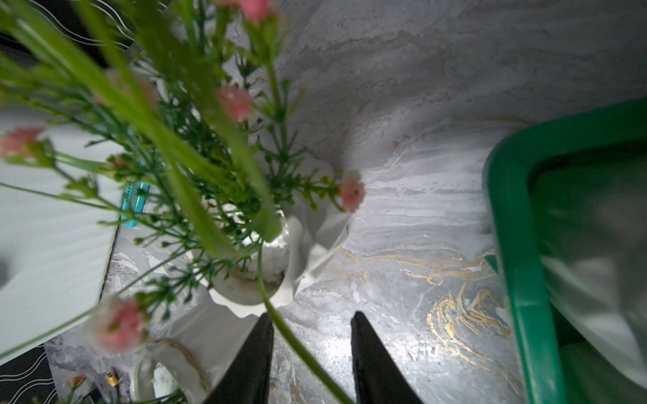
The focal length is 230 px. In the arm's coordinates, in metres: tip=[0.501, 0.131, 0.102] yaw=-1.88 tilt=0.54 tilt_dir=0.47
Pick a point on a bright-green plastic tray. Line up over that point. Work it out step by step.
Bright-green plastic tray: at (533, 331)
Where the gripper would land: (359, 260)
Error right in the picture ≈ 0.081 m
Error up in the picture ≈ 0.004 m
Picture right, in the arm's axes = (cos(yaw), sin(yaw)) = (cos(-1.88), sin(-1.88)) = (-0.304, -0.953)
Picture up, in the arm's axes = (-sin(yaw), cos(yaw)) = (0.953, -0.304)
Move = error right × picture right + error up × picture up = 0.081 × (-0.304, -0.953) + 0.004 × (0.953, -0.304) = (-0.021, -0.078) m
New position = tip + move = (0.501, 0.131) + (-0.021, -0.078) = (0.480, 0.053) m
Distance to move = √((-0.021)² + (-0.078)²) = 0.081 m
Lined up before moving (within 0.02 m)? 0.081 ≥ 0.02, so no
